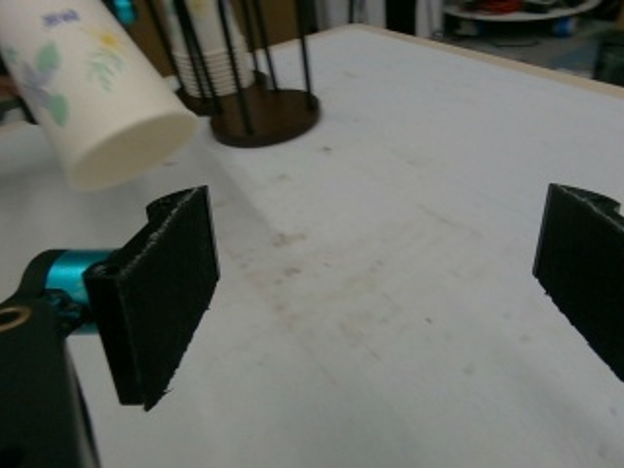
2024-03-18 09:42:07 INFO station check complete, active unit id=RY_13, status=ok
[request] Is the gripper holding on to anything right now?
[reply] No, there is nothing between its two black jaws.
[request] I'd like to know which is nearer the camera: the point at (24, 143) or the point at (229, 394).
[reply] The point at (229, 394)
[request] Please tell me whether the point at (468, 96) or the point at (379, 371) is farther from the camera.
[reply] The point at (468, 96)
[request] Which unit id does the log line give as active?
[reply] The active unit id is RY_13.
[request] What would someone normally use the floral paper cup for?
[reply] Drinking beverages
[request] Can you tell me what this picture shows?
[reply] An open gripper with black pads hovers over a smudged white table, with a tilted floral paper cup and a dark round rack holding stacked cups at the upper left.
